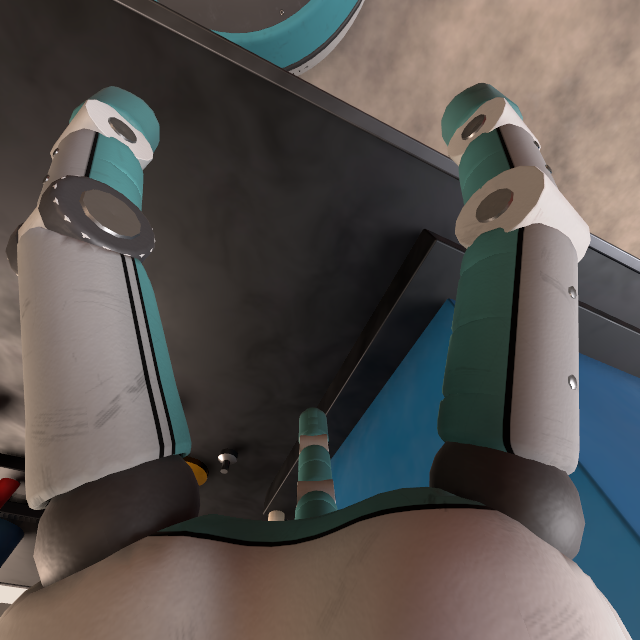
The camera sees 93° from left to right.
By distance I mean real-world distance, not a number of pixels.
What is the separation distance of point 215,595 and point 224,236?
27.5 cm

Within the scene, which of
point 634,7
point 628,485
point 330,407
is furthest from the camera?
point 634,7

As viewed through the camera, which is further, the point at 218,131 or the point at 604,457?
the point at 218,131

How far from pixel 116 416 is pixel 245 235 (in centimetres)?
25.4

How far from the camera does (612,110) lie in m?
0.862

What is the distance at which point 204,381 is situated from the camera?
366mm

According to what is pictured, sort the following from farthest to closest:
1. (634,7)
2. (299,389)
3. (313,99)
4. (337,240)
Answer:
(634,7), (299,389), (337,240), (313,99)

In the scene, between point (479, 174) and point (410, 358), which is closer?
point (479, 174)

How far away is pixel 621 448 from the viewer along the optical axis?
0.526 feet

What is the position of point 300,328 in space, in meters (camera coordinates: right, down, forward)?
(-0.021, 0.009, 0.326)

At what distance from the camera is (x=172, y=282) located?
298 mm

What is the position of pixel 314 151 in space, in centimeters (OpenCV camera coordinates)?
(-0.4, -13.4, 23.9)

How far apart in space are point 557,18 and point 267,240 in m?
1.064

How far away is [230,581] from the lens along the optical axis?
3.4 cm

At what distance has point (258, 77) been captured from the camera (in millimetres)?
215

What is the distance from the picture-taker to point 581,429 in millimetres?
160

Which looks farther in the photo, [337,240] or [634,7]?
[634,7]

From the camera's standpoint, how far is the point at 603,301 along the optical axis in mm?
308

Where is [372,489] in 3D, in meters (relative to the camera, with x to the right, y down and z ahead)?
(0.048, 0.155, 0.275)

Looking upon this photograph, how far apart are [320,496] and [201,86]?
275 mm

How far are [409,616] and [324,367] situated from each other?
330mm

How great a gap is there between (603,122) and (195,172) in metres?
1.207

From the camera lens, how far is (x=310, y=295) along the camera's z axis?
305mm
